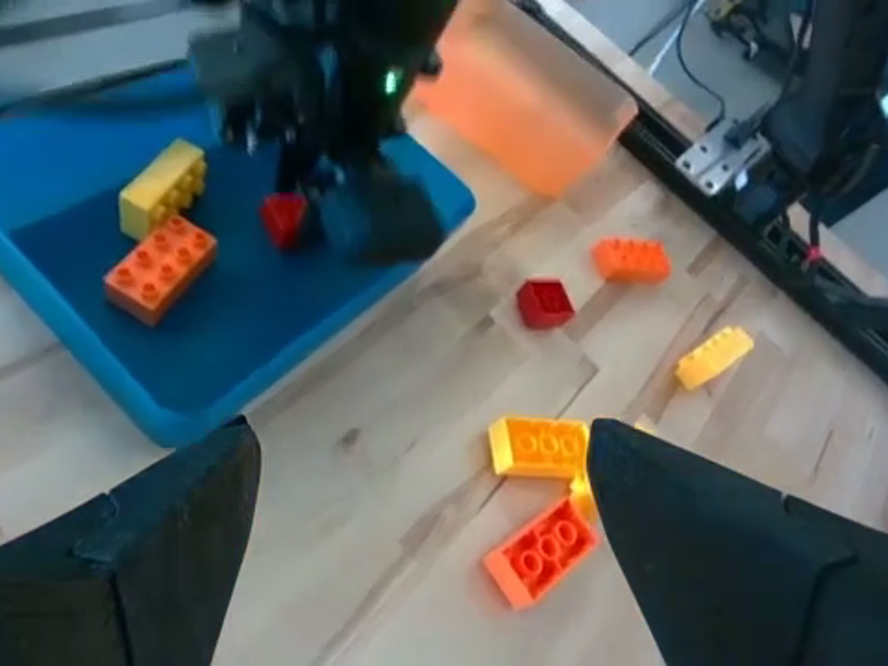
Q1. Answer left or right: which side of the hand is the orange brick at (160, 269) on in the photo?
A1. left

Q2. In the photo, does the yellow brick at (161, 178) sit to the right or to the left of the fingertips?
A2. left

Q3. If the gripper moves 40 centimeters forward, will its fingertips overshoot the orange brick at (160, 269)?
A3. yes

